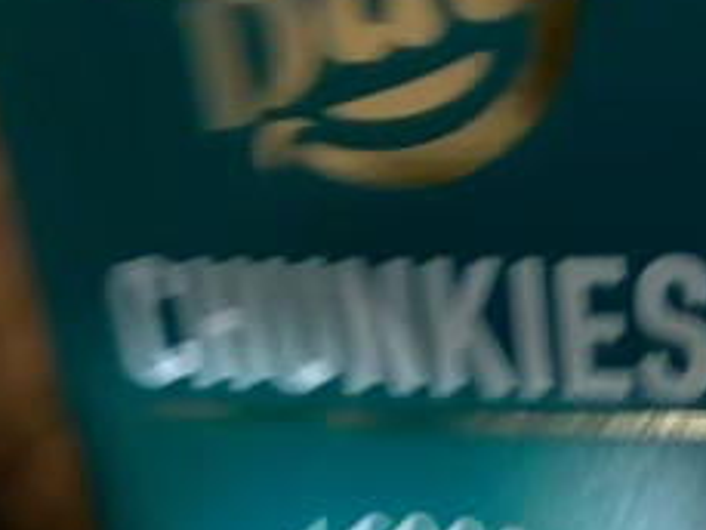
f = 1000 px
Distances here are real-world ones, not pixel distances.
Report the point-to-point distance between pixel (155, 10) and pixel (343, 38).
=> Roughly 1.6 cm.
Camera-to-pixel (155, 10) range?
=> Roughly 8.4 cm.
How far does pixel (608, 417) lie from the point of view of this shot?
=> Roughly 7.9 cm.
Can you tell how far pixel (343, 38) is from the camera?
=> Roughly 7.8 cm.
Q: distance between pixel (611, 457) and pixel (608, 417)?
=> Roughly 0.4 cm.
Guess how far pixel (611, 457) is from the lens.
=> Roughly 8.0 cm.
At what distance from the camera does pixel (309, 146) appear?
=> Roughly 8.2 cm.
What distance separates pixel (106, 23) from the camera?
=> Roughly 8.6 cm.
